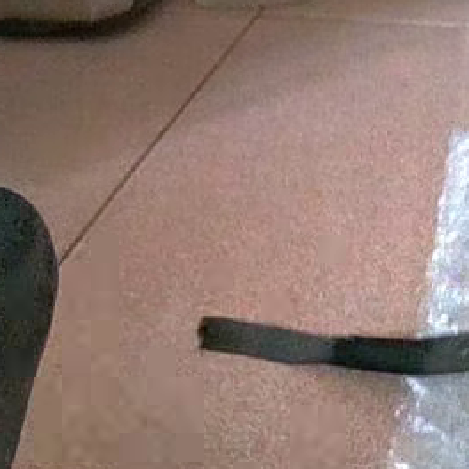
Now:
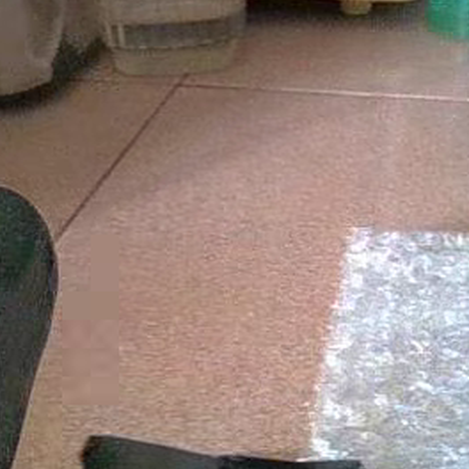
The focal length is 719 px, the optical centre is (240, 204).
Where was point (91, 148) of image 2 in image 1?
[176, 70]
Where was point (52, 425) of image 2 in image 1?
[165, 307]
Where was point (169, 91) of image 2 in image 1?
[248, 21]
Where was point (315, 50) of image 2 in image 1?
out of view
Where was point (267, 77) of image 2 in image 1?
[345, 8]
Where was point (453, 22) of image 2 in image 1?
out of view
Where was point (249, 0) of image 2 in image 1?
out of view
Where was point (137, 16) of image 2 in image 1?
out of view
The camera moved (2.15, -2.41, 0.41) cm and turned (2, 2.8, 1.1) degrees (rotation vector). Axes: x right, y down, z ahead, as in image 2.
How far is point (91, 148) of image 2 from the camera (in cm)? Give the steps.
In image 1: (176, 70)
Lens distortion: small
Corrected for the turn = (176, 70) rotated by (-2, -2.8, -1.1) degrees = (139, 97)
Shift in y = 97 - 148 = -51 px
Pixels from centre = 97 - 204 = -107 px
Depth = (focal length · move down - pixels from centre · move ahead) / shift = (719 · (-2.41) - (-107) · 0.41) / (-51) = (-1732.79 - (-43.87)) / (-51) = -1688.92 / (-51) = 33.1 cm
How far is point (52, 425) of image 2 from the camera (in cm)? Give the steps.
In image 1: (165, 307)
Lens distortion: small
Corrected for the turn = (165, 307) rotated by (-2, -2.8, -1.1) degrees = (131, 335)
Shift in y = 335 - 425 = -90 px
Pixels from centre = 335 - 204 = 131 px
Depth = (focal length · move down - pixels from centre · move ahead) / shift = (719 · (-2.41) - 131 · 0.41) / (-90) = (-1732.79 - 53.71) / (-90) = -1786.5 / (-90) = 19.9 cm
